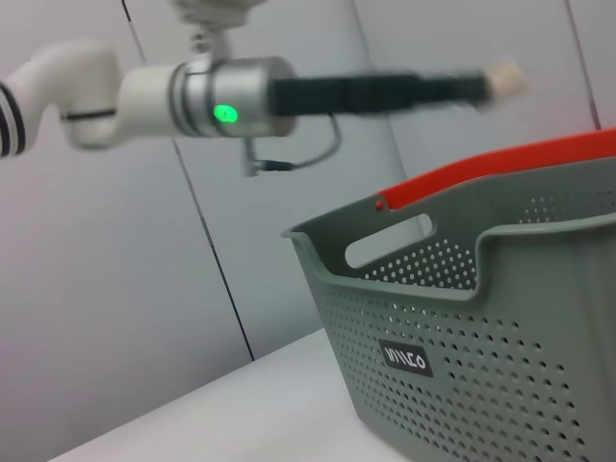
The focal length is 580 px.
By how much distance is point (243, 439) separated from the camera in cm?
57.5

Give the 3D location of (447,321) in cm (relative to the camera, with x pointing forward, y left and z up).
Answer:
(33.3, -7.6, -5.1)

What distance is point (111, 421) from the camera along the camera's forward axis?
0.860 m

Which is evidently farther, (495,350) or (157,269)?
(157,269)

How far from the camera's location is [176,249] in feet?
2.837

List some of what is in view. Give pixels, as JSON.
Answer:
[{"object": "small pale block", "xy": [507, 73]}]

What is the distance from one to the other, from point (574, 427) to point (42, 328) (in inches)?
29.07

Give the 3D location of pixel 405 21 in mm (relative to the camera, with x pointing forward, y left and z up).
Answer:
(795, -124, 285)

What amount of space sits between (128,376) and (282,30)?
56.1 cm

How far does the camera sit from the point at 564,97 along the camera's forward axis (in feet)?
1.914

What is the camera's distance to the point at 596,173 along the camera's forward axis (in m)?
0.517

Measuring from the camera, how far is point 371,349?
16.99 inches

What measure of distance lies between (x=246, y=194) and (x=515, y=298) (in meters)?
0.640

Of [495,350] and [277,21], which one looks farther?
[277,21]

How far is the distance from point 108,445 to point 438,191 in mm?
470

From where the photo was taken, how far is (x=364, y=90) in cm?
43.0

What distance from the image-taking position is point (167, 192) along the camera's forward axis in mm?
853

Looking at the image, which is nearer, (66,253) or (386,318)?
(386,318)
